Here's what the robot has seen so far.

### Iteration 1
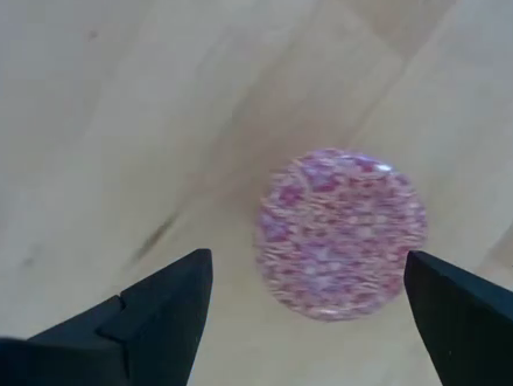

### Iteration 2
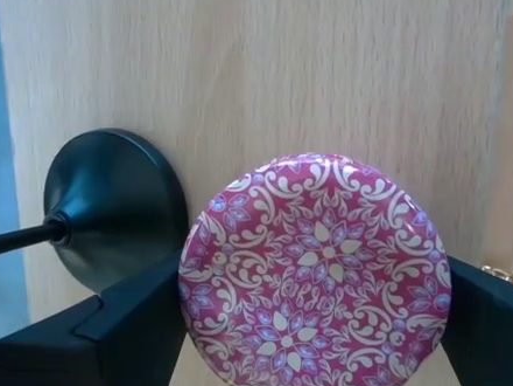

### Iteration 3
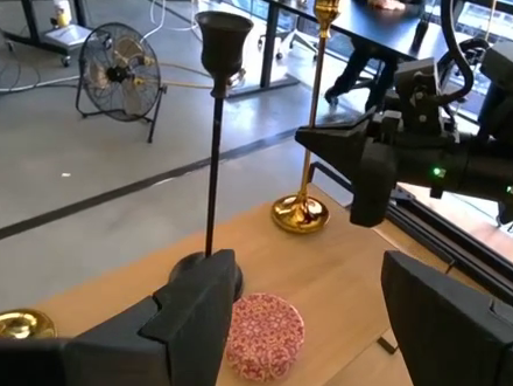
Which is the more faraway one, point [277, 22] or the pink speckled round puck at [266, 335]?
point [277, 22]

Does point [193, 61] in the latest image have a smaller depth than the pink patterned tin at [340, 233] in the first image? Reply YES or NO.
NO

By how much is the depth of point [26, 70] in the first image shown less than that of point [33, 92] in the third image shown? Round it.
243 cm

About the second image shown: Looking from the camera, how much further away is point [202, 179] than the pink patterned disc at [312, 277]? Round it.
about 6 cm

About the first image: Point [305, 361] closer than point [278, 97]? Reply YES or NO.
NO

